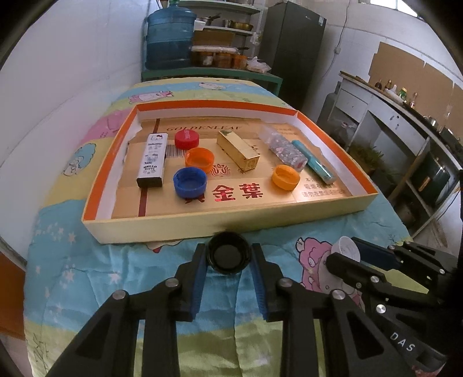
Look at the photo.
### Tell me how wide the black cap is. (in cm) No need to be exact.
3 centimeters or so.

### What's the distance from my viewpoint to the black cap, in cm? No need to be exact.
12 centimeters, roughly.

